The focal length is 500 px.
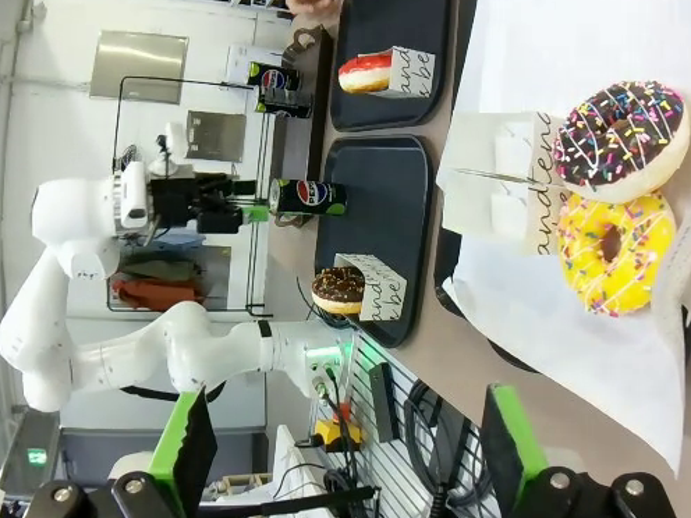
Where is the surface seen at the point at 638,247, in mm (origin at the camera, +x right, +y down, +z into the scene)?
(176, -7, 269)

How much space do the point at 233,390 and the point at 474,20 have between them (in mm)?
3973

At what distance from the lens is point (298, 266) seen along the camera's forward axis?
39.21 inches

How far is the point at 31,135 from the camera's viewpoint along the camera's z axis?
11.336ft

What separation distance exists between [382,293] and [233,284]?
3.709 meters

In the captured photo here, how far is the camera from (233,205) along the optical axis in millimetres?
703

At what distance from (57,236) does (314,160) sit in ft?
1.550

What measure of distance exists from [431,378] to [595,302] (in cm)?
27.8

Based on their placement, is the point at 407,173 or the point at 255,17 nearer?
the point at 407,173

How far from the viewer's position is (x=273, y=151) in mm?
1173

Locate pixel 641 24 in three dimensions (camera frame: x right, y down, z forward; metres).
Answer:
(0.211, -0.166, 0.288)

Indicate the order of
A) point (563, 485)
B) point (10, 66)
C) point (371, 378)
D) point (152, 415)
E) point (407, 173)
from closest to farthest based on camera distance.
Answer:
point (563, 485)
point (407, 173)
point (371, 378)
point (10, 66)
point (152, 415)

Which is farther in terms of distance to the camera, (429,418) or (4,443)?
(4,443)

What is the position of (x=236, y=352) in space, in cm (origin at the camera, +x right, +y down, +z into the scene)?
(-23.5, 20.3, 105.8)

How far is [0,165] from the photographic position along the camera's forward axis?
3.330 m

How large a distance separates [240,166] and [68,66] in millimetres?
1689

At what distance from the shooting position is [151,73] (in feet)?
12.023

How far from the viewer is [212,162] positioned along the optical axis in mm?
3964

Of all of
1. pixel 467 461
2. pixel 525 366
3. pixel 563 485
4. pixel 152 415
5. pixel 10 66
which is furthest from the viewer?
pixel 152 415

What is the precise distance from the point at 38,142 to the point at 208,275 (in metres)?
1.822

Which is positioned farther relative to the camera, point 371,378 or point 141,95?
point 141,95

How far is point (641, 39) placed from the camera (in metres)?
0.291

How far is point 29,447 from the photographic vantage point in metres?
3.353
